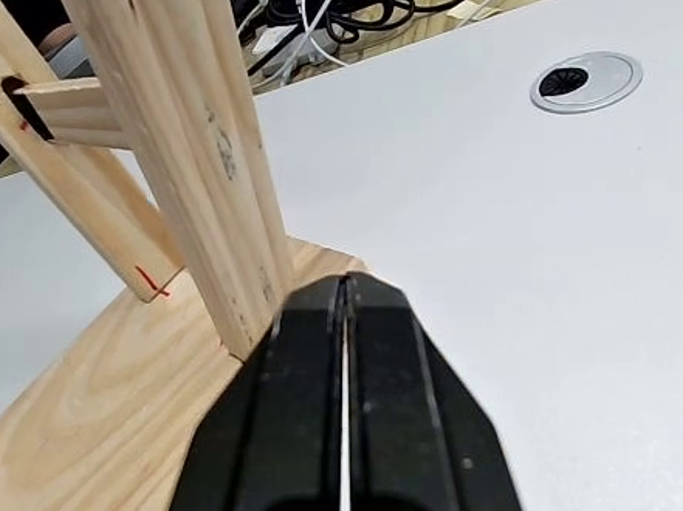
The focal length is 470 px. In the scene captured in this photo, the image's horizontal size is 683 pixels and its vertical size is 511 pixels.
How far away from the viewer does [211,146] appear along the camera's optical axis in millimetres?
110

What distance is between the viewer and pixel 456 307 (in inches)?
7.97

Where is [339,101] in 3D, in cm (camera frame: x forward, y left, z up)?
(36.3, 0.1, 11.9)

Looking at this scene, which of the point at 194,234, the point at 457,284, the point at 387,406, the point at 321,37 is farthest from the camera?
the point at 321,37

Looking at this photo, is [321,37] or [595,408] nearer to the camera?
[595,408]

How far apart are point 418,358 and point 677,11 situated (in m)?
0.31

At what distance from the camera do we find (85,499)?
17.7 centimetres

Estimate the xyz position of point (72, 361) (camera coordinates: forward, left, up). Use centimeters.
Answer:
(23.8, 13.6, -5.3)

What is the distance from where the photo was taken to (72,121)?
0.578ft

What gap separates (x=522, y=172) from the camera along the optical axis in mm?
238

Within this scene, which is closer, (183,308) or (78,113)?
(78,113)

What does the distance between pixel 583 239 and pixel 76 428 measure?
231 mm

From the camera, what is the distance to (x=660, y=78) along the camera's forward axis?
240 mm

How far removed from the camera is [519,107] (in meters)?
0.27

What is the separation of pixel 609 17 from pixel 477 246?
0.19 m

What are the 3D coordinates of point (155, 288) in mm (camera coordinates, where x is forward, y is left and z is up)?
(243, 96, -17)

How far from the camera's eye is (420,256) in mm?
229

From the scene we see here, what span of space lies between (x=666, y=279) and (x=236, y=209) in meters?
0.16

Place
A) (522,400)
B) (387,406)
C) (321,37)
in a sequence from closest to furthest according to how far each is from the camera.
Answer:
(387,406) < (522,400) < (321,37)

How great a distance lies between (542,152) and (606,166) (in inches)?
1.27

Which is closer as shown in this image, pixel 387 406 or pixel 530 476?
pixel 387 406

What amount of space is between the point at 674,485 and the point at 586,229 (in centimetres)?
10.2

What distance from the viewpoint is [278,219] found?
131 mm
